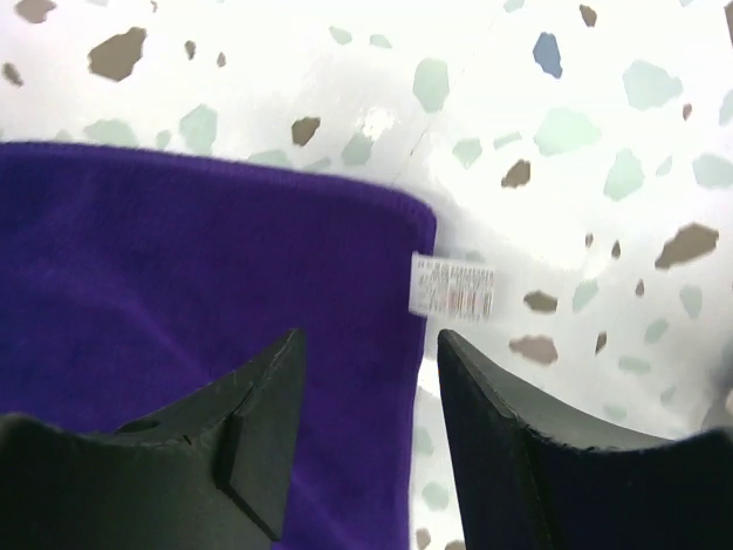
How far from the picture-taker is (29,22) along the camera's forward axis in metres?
0.171

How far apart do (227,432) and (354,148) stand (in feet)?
0.417

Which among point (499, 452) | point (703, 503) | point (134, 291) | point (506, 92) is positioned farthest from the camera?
point (134, 291)

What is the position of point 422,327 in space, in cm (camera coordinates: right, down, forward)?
(2.3, 2.2, 19.0)

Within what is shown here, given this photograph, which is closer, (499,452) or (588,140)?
(499,452)

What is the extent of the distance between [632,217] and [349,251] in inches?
4.38

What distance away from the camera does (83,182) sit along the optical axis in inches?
7.11

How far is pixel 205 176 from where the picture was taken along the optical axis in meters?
0.180

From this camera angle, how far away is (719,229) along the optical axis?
176mm

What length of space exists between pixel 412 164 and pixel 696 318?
0.133m

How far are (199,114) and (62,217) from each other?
70mm

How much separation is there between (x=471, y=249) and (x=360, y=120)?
2.58 inches

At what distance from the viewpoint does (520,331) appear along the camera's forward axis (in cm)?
19.0

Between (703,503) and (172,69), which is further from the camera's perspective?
(172,69)

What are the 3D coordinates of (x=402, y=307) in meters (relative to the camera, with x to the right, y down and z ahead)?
(0.015, 0.013, 0.188)

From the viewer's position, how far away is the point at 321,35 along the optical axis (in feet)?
0.547

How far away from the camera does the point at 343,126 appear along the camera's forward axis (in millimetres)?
174

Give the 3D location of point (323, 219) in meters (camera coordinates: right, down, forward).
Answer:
(-0.017, -0.022, 0.182)

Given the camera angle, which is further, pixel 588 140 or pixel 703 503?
pixel 588 140

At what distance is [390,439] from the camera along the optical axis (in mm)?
202

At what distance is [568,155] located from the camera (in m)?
0.172

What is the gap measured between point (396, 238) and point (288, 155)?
0.171ft

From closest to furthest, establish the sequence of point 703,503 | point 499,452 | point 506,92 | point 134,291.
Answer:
point 703,503
point 499,452
point 506,92
point 134,291
